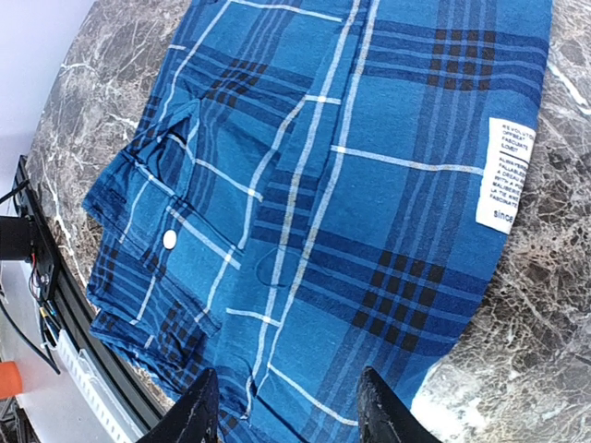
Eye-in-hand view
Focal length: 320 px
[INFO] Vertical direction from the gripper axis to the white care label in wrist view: Up
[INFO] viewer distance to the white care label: 4.5 inches
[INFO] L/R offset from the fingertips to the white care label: Right by 3.7 inches
